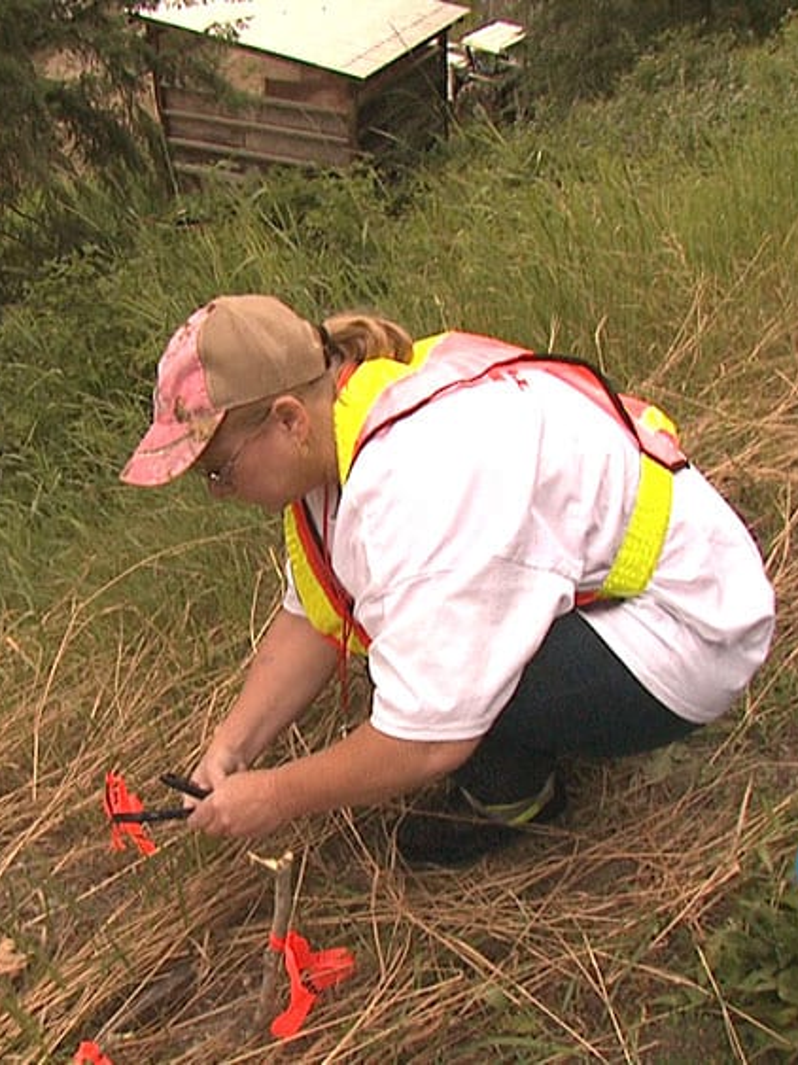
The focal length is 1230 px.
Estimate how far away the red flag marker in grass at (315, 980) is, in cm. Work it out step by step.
Opposite edges: (295, 929), (295, 1036)
Actual span ≈ 14.8 cm
Apparent span = 1036 − 929 = 107 px
Distance from the camera = focal length × actual span ÷ apparent span = 1230 × 14.8 ÷ 107 = 170.1 cm
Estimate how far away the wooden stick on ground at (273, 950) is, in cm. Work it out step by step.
Opposite edges: (257, 853), (265, 1028)
Actual span ≈ 24.3 cm
Apparent span = √((265 − 257)² + (1028 − 853)²) = 175 px
Distance from the camera = focal length × actual span ÷ apparent span = 1230 × 24.3 ÷ 175 = 170.8 cm
